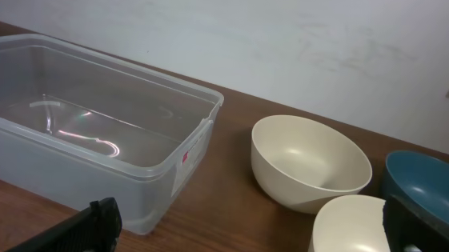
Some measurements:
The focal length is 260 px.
whats the distance gripper tips -> the blue bowl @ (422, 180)
(Unit: inches) My estimate: 17.7 in.
Am I, at my fingertips, closer than 30 in to the container @ (102, 124)? Yes.
